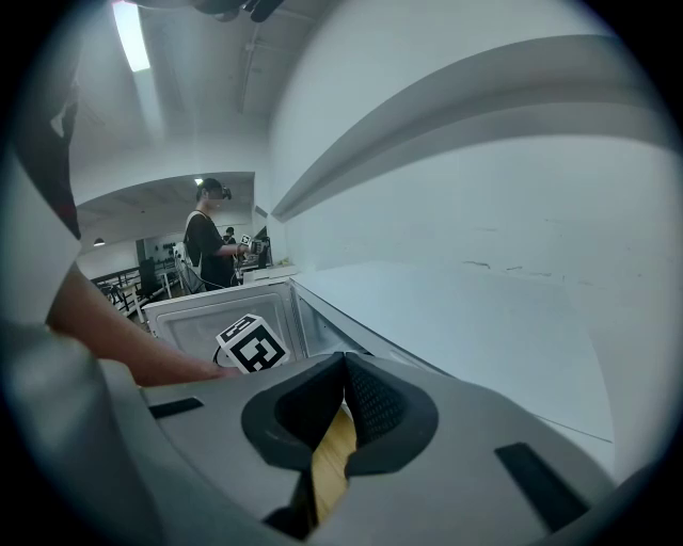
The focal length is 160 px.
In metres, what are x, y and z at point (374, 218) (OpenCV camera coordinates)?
(0.139, -0.259, 0.706)

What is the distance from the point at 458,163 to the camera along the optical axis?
361mm

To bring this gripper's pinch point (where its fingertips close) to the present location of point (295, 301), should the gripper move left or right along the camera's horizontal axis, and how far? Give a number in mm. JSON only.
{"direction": "left", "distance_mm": 99}

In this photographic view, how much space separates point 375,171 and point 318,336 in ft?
2.292

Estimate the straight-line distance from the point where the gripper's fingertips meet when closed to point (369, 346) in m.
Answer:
0.053

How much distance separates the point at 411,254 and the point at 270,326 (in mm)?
523

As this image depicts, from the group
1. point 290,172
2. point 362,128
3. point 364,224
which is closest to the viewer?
point 362,128

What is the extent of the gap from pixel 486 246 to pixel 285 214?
6.856 feet

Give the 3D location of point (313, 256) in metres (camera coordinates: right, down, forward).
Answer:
(-0.268, -0.159, 1.395)

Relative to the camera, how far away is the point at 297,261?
183.6 centimetres

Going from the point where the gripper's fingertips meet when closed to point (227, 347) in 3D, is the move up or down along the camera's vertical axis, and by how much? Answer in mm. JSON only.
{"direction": "down", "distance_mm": 28}

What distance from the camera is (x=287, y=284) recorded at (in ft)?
1.089

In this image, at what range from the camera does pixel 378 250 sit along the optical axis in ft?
2.373

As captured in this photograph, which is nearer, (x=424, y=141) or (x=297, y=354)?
(x=297, y=354)

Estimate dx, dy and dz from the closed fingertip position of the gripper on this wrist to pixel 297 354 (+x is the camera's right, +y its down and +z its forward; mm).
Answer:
(-106, 142, 254)

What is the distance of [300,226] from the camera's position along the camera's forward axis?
60.79 inches

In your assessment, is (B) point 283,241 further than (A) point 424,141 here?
Yes

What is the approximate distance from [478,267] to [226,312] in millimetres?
651

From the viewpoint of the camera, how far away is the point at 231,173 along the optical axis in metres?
1.757

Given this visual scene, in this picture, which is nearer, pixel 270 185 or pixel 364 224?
pixel 364 224

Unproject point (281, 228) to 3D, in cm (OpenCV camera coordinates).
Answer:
(-88.4, -65.0, 214.8)

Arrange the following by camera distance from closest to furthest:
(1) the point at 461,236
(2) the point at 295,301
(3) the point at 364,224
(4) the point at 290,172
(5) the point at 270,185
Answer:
(2) the point at 295,301, (1) the point at 461,236, (3) the point at 364,224, (4) the point at 290,172, (5) the point at 270,185

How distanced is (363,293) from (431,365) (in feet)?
0.485

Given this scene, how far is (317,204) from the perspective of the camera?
1.160 meters

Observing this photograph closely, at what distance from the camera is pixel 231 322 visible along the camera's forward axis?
301 millimetres

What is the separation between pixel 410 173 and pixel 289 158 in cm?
107.1

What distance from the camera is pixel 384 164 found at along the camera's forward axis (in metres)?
0.589
